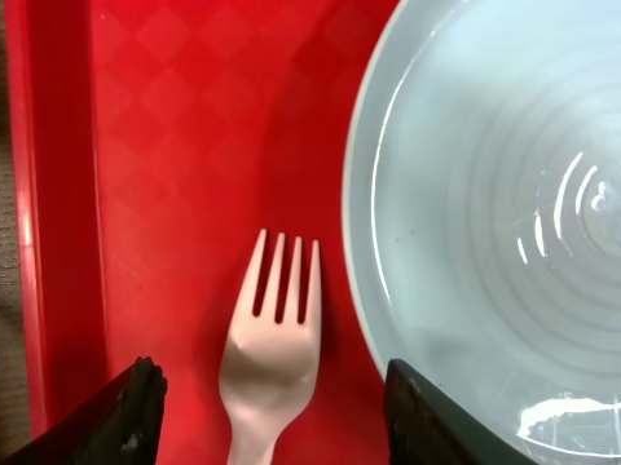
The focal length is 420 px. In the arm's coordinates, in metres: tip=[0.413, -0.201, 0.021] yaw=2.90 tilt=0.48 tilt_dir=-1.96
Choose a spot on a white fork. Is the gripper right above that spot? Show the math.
White fork: pixel (277, 348)
Going straight down, the gripper lands at: (266, 358)
Error right in the picture ≈ 0.002 m
Error up in the picture ≈ 0.003 m
Picture right, in the arm's axes = (cos(yaw), sin(yaw)) = (cos(2.90), sin(2.90)) = (-0.971, 0.239)
Picture up, in the arm's axes = (-sin(yaw), cos(yaw)) = (-0.239, -0.971)
Move = error right · picture right + error up · picture up = 0.002 · (-0.971, 0.239) + 0.003 · (-0.239, -0.971) = (-0.003, -0.002) m
Goal = tip + move = (0.413, -0.201) + (-0.003, -0.002) = (0.410, -0.203) m
Length of the move = √((-0.003)² + (-0.002)²) = 0.004 m
Lined up (within 0.02 m)? 0.004 < 0.02, so yes
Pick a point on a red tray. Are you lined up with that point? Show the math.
Red tray: pixel (171, 154)
Going straight down, the gripper lands at: (266, 358)
Error right in the picture ≈ -0.027 m
Error up in the picture ≈ 0.057 m
Picture right, in the arm's axes = (cos(yaw), sin(yaw)) = (cos(2.90), sin(2.90)) = (-0.971, 0.239)
Picture up, in the arm's axes = (-sin(yaw), cos(yaw)) = (-0.239, -0.971)
Move = error right · picture right + error up · picture up = -0.027 · (-0.971, 0.239) + 0.057 · (-0.239, -0.971) = (0.013, -0.062) m
Goal = tip + move = (0.413, -0.201) + (0.013, -0.062) = (0.426, -0.263) m
Length of the move = √(0.013² + (-0.062)²) = 0.063 m
Lined up (within 0.02 m)? 0.063 ≥ 0.02, so no
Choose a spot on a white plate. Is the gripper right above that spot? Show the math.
White plate: pixel (520, 194)
Going straight down, the gripper lands at: (266, 358)
Error right in the picture ≈ 0.075 m
Error up in the picture ≈ 0.047 m
Picture right, in the arm's axes = (cos(yaw), sin(yaw)) = (cos(2.90), sin(2.90)) = (-0.971, 0.239)
Picture up, in the arm's axes = (-sin(yaw), cos(yaw)) = (-0.239, -0.971)
Move = error right · picture right + error up · picture up = 0.075 · (-0.971, 0.239) + 0.047 · (-0.239, -0.971) = (-0.084, -0.028) m
Goal = tip + move = (0.413, -0.201) + (-0.084, -0.028) = (0.329, -0.229) m
Length of the move = √((-0.084)² + (-0.028)²) = 0.089 m
Lined up (within 0.02 m)? 0.089 ≥ 0.02, so no
